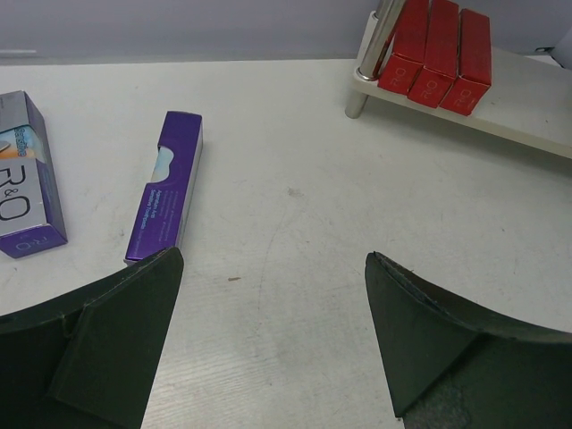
Ignoring sideways offset, the purple carton located at (32, 228) is ahead of the fingertips along the tool axis by 10.2 centimeters.
The lateral shift required before the jaws line up with the purple carton located at (32, 228) is 21.7 centimeters to the left.
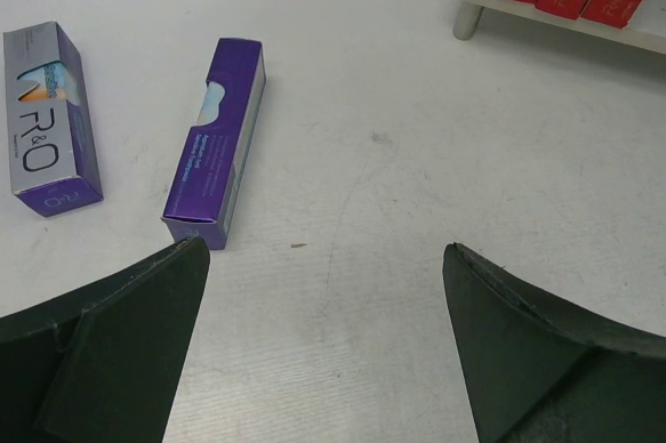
Ignoring sideways offset, the purple carton located at (202, 194) is ahead of the fingertips along the tool axis by 12.4 centimeters.
The lateral shift required before the jaws line up with the purple carton located at (202, 194) is 9.5 centimeters to the left.
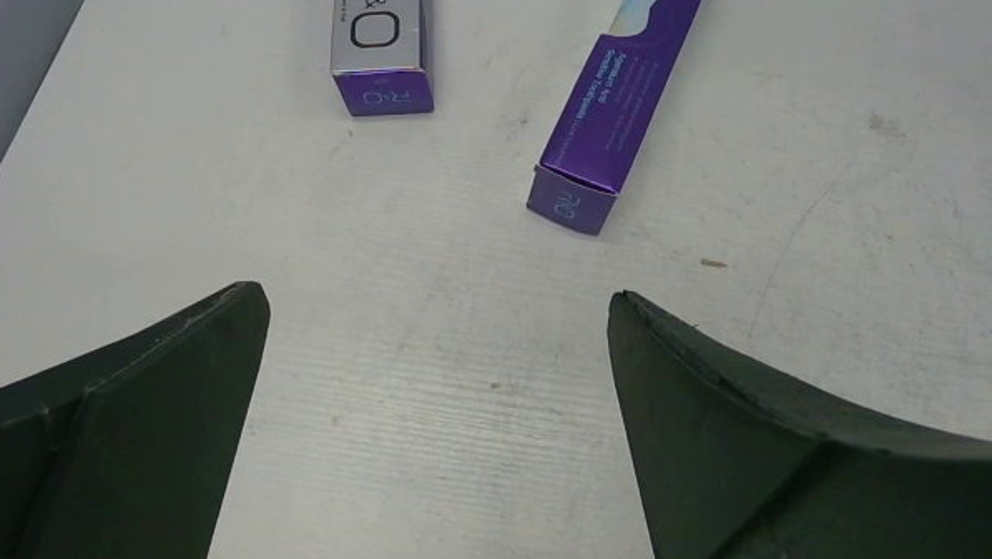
Ignoring sideways offset, the purple carton located at (595, 142) is ahead of the fingertips along the tool axis by 13.8 centimeters.
The lateral shift required before the jaws line up with the purple carton located at (595, 142) is 6.6 centimeters to the right.
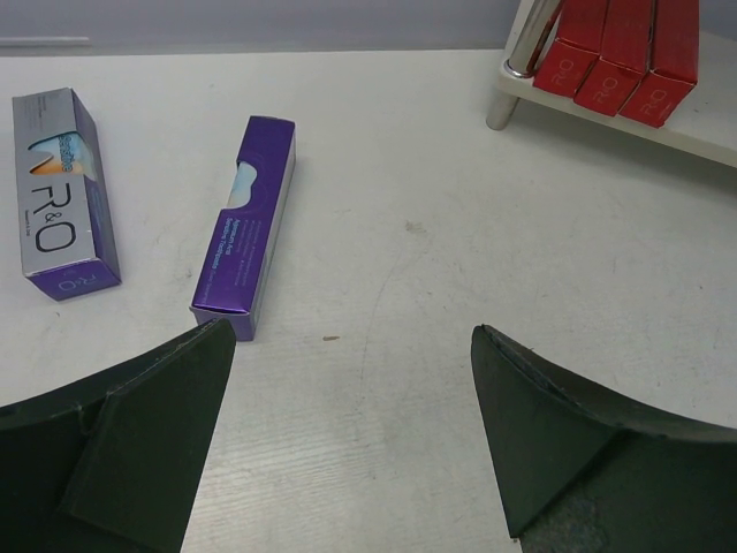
Ignoring sideways offset, the purple carton located at (232, 285) is ahead of the fingertips along the tool axis by 10.8 centimeters.
The lateral shift required before the jaws line up with the purple carton located at (232, 285) is 8.7 centimeters to the left.
